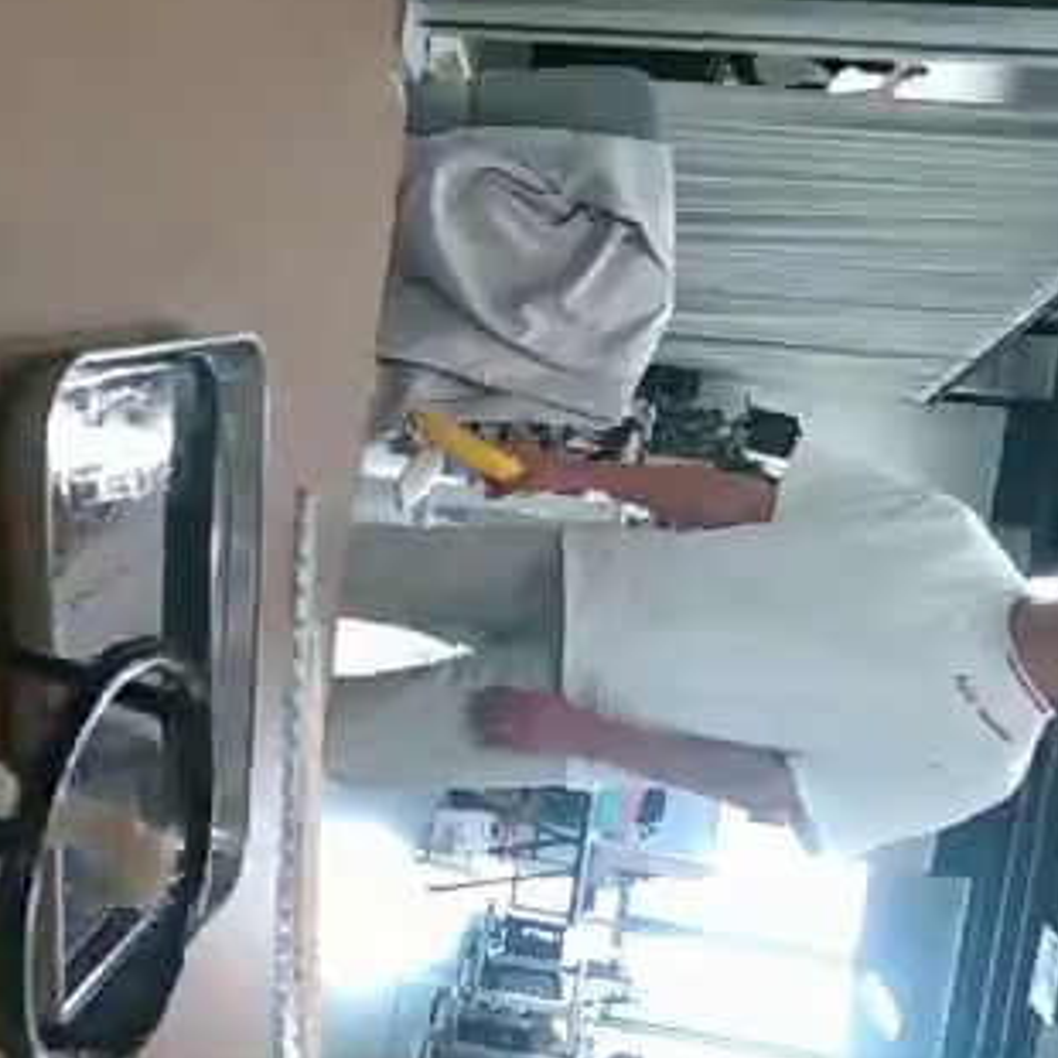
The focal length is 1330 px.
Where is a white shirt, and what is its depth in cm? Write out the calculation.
Location: (834, 636)
Opposite edges: (631, 723), (1021, 585)
Apparent size = √((1021 - 631)² + (723 - 585)²) = 414 px
Real size ≈ 52.1 cm
Distance = focal length × real size / apparent size = 1330 × 52.1 / 414 = 167.4 cm
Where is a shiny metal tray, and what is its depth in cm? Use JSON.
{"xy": [127, 448], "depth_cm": 49.7}
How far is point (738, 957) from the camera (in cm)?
639.8
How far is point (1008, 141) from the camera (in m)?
4.151
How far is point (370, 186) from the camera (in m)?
0.770
